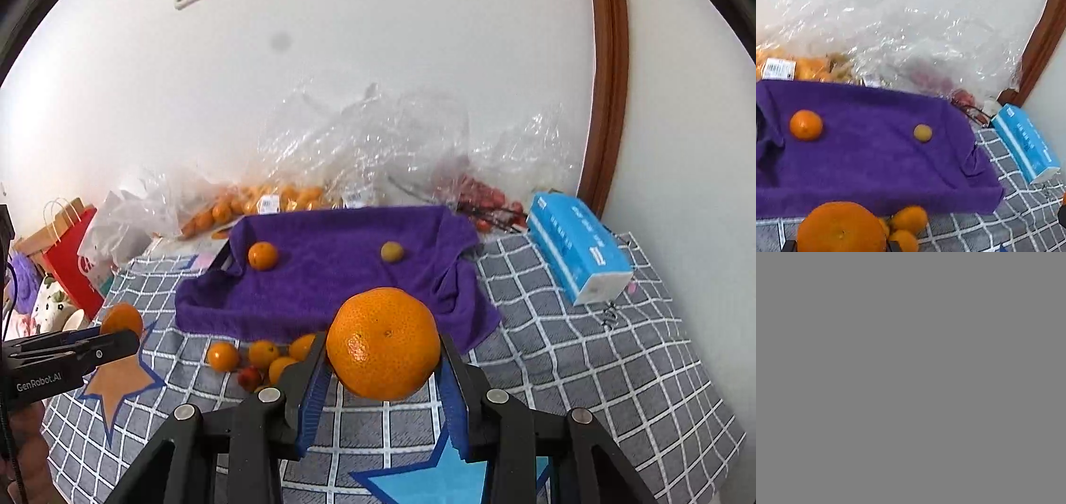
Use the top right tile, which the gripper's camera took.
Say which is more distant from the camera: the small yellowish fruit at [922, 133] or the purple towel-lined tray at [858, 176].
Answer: the small yellowish fruit
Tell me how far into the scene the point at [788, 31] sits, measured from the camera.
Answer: Somewhere near 14.8 inches.
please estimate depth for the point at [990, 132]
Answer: Approximately 20.3 inches.
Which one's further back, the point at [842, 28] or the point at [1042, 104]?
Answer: The point at [1042, 104] is farther.
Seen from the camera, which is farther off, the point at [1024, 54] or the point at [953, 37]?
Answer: The point at [1024, 54] sits farther back.
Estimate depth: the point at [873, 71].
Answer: It's about 17.3 inches away.
